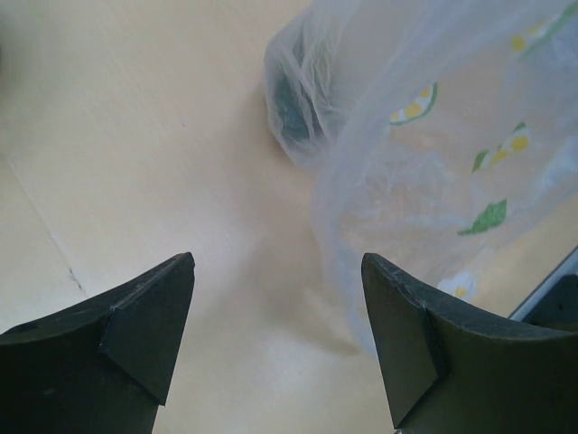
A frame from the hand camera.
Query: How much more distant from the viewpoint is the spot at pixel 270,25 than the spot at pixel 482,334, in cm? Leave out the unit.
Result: 31.4
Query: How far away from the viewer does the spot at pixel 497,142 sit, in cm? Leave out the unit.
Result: 40.2
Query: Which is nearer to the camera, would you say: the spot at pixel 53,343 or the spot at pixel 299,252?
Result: spot at pixel 53,343
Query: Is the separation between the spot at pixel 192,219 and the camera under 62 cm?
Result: Yes
